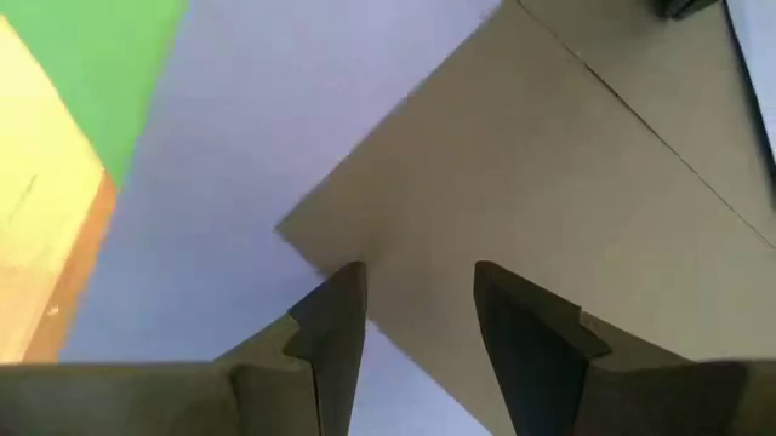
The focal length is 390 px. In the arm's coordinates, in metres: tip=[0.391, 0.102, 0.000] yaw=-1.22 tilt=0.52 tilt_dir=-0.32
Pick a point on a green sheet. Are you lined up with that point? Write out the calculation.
Green sheet: at (98, 41)
Going straight down, the gripper lands at: (407, 281)
Offset right in the image ~ -0.080 m
Offset up in the image ~ 0.058 m
Image right, in the arm's axes = (cos(yaw), sin(yaw)) = (cos(-1.22), sin(-1.22)) = (0.344, -0.939)
Image up, in the arm's axes = (-sin(yaw), cos(yaw)) = (0.939, 0.344)
Move = offset right * image right + offset up * image up = -0.080 * (0.344, -0.939) + 0.058 * (0.939, 0.344) = (0.027, 0.095) m
Goal = tip + move = (0.391, 0.102) + (0.027, 0.095) = (0.418, 0.197) m
Length of the move = sqrt(0.027**2 + 0.095**2) = 0.099 m
Lined up (within 0.02 m)? 0.099 >= 0.02, so no
